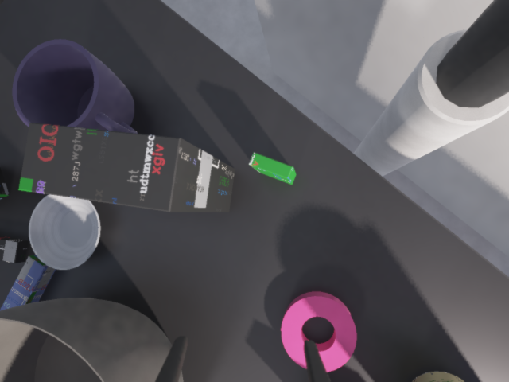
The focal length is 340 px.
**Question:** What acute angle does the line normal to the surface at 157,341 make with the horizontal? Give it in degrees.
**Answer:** 15

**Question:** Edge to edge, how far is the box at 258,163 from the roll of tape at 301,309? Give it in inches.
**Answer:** 4.3

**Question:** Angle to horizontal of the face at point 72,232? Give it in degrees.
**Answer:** 0

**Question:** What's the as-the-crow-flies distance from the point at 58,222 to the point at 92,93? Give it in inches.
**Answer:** 6.0

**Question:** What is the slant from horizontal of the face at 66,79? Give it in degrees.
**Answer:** 83

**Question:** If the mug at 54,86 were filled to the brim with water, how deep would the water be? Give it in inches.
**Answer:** 2.9

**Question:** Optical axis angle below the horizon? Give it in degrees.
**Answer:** 80

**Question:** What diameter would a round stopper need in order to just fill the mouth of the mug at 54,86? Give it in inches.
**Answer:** 3.2

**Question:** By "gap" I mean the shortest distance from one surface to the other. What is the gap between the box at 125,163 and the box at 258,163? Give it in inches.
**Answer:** 1.0

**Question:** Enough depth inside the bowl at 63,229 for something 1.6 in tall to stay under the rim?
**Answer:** no

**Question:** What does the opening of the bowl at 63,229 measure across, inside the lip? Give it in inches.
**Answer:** 3.2

